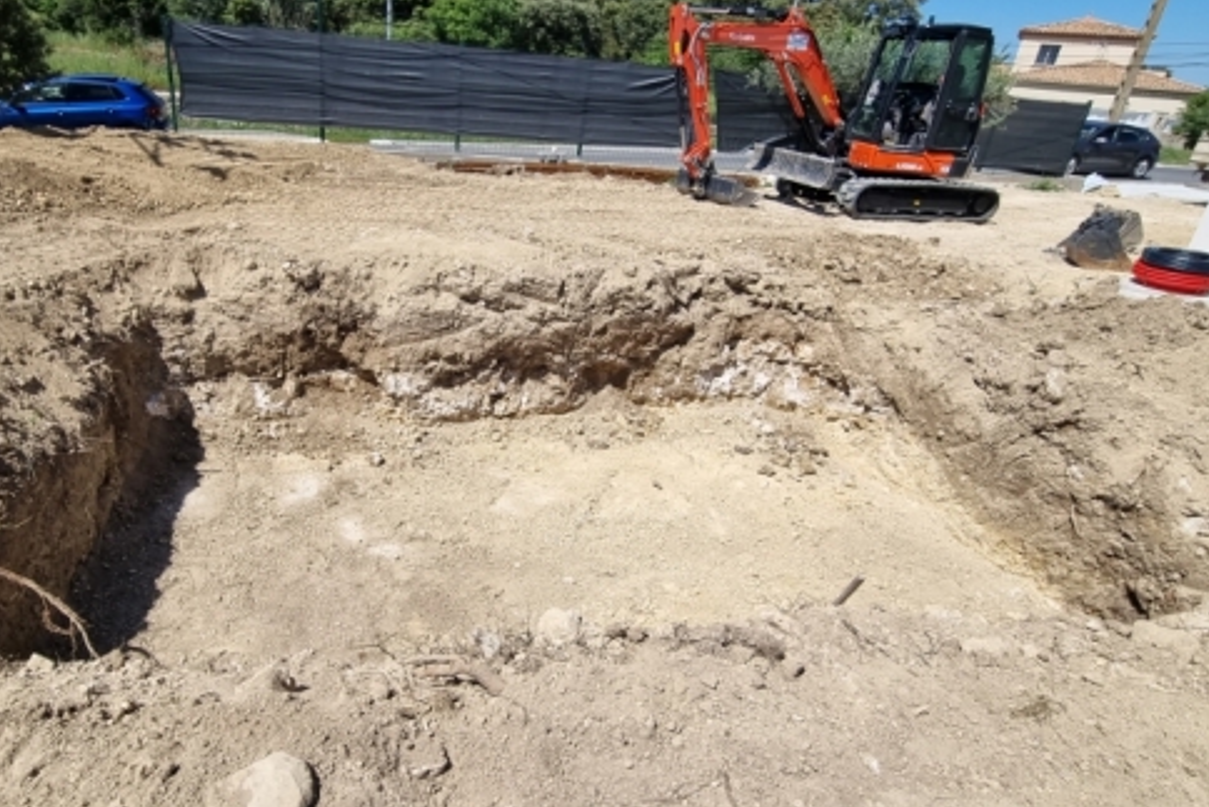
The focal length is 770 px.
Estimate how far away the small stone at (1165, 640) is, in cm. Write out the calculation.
Endpoints: (1131, 630), (1198, 646)
Physical size ≈ 36.9 cm
Size in the image = √((1198 − 1131)² + (646 − 630)²) = 69 px
Depth = focal length × physical size ÷ size in the image = 770 × 36.9 ÷ 69 = 411.8 cm
